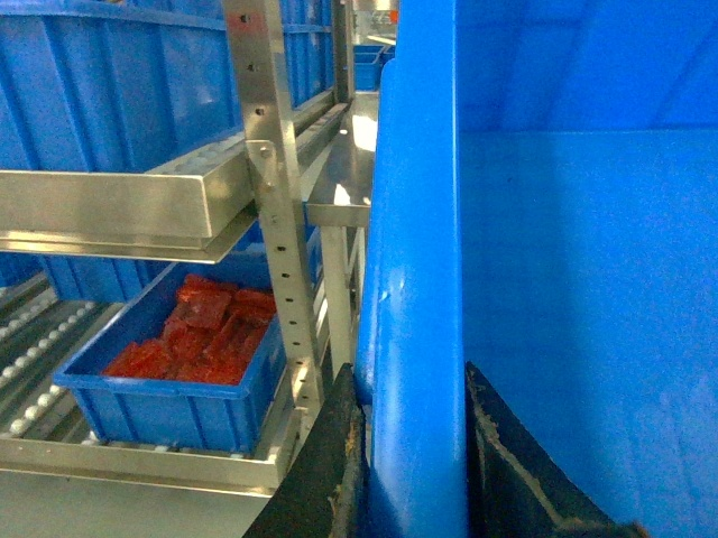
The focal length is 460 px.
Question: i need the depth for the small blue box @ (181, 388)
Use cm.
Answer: 77.6

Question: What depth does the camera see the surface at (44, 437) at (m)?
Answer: 0.885

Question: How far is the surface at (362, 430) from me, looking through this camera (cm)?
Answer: 7.5

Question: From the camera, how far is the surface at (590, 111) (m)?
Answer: 0.275

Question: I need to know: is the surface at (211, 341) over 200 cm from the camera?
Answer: no

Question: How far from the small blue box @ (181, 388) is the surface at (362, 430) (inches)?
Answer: 31.1

